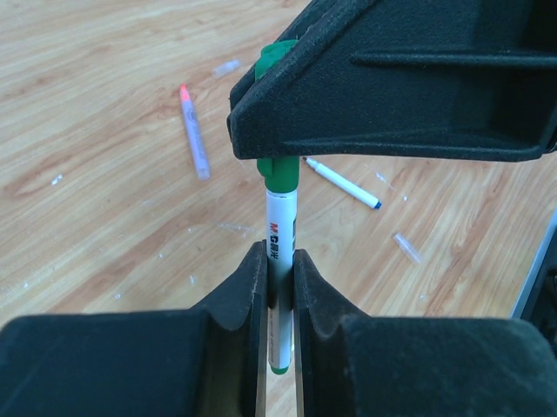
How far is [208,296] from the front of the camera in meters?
0.091

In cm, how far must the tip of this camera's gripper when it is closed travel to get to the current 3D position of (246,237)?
13.2

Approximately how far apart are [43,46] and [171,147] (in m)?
0.152

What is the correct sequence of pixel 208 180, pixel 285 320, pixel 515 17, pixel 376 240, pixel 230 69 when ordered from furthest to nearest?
pixel 230 69 → pixel 376 240 → pixel 208 180 → pixel 285 320 → pixel 515 17

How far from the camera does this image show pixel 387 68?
0.272 feet

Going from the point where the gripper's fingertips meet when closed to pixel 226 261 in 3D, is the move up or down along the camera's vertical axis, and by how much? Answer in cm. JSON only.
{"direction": "down", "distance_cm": 2.1}

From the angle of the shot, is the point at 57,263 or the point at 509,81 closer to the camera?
the point at 509,81

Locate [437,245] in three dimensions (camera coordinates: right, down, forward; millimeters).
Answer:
(150, 33, 331)

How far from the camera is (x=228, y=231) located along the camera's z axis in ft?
0.905

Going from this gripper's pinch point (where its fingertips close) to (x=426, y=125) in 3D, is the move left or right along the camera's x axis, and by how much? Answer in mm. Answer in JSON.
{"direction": "right", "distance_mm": 40}

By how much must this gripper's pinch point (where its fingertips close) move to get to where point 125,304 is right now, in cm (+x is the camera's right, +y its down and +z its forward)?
(-10.7, 4.5, 8.1)

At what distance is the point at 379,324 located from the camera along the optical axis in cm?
3.3

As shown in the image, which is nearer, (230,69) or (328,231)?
(328,231)

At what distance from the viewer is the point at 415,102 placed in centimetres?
8.9

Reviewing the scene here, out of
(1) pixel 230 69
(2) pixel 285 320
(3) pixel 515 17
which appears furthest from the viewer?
(1) pixel 230 69

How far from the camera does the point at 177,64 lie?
34.0cm

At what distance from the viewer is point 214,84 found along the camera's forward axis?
0.342 meters

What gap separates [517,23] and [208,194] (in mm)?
238

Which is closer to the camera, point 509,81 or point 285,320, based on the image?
point 509,81

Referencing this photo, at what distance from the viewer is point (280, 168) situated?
0.098 meters

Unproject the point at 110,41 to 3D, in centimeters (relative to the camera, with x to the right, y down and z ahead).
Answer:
(-17.0, -16.7, 32.9)

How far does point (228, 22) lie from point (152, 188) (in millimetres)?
236

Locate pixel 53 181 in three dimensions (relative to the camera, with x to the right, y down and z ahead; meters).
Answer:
(-0.174, -0.023, 0.254)

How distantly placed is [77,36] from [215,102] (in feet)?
0.470

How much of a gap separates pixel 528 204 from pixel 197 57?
0.412m

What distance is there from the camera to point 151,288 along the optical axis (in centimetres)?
24.0
